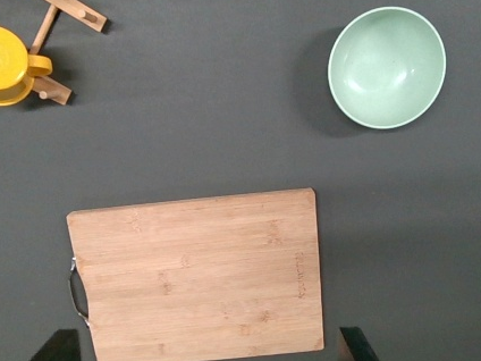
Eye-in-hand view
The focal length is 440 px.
estimated width of the wooden cutting board: 32.3 centimetres.
